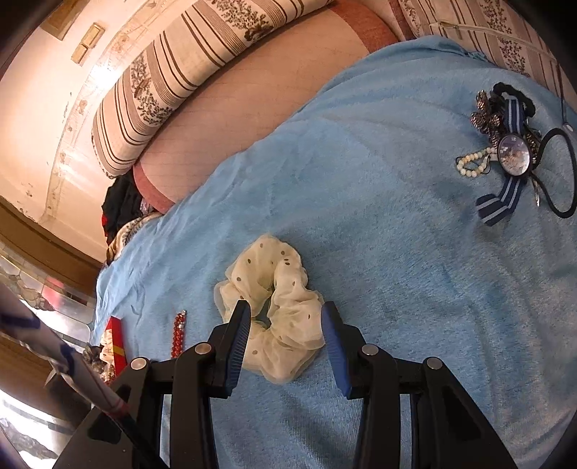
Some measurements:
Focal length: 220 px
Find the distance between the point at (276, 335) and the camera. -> It's roughly 16.4 centimetres from the lens.
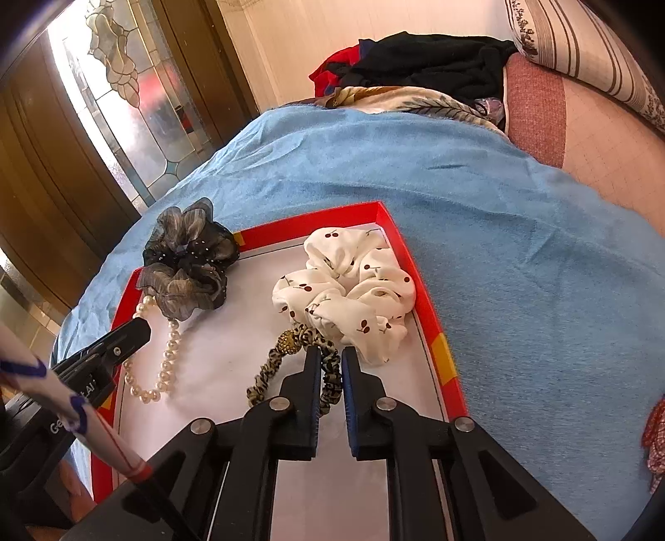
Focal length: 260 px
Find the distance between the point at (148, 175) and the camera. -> It's roughly 60.2 centimetres from the lens.
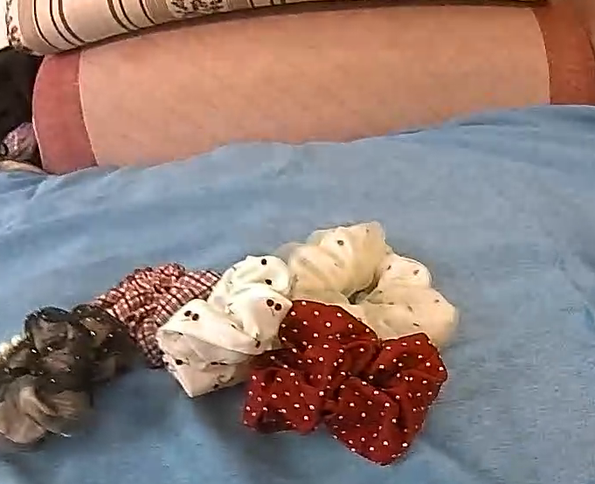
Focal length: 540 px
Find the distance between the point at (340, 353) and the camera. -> It's roughly 24.5 centimetres from the lens.
